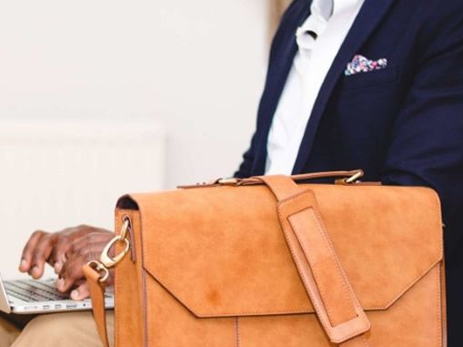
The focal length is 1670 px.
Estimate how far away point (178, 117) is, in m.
3.764
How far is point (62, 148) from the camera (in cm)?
364.2
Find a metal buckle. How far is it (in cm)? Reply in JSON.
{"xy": [112, 245], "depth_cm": 193.5}
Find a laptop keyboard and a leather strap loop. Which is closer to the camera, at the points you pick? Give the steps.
Laptop keyboard: at (34, 290), depth ≈ 226.0 cm
Leather strap loop: at (336, 302), depth ≈ 187.7 cm
Compare the depths: 187.7 < 226.0
Answer: leather strap loop
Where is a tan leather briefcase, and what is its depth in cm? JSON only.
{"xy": [276, 316], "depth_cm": 190.2}
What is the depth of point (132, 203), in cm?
190.8
